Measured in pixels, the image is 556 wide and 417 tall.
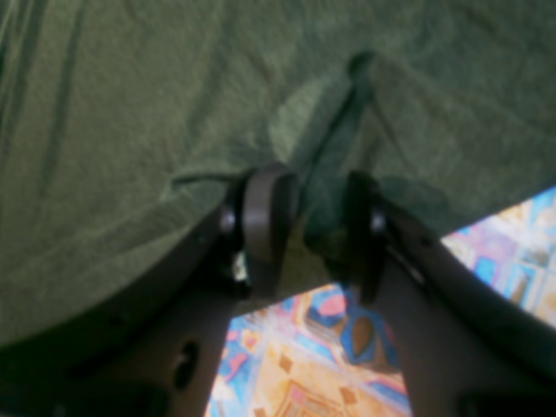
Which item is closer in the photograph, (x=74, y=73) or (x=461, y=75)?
(x=461, y=75)

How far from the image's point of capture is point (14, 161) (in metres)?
0.27

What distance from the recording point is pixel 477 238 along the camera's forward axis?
11.5 cm

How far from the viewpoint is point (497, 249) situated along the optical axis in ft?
0.37

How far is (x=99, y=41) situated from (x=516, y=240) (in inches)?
11.09

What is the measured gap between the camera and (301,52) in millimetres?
155

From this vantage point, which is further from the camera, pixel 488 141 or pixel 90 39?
pixel 90 39

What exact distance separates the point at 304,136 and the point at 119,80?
0.16 m

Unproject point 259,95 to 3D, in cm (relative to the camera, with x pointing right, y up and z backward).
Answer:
(-0.9, 5.9, -16.7)

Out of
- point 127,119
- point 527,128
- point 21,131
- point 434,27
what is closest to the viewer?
point 527,128

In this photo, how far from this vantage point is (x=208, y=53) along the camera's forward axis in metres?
0.18

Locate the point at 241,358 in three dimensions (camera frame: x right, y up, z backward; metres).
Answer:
(-0.019, -0.081, -0.175)

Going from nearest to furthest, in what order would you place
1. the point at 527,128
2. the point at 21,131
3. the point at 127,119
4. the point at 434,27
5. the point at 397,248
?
the point at 397,248 → the point at 527,128 → the point at 434,27 → the point at 127,119 → the point at 21,131

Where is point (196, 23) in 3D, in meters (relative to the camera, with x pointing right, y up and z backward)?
(-0.047, 0.108, -0.191)

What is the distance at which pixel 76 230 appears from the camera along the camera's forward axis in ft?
0.71

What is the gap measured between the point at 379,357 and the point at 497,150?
0.319ft

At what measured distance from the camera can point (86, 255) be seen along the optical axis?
206 mm

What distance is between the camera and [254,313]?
0.561 ft

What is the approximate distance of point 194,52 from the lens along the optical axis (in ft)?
0.63

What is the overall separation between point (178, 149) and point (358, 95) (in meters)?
0.12

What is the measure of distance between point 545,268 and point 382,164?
7.0 cm

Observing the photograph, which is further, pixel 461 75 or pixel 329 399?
pixel 329 399

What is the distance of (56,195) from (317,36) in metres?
0.20
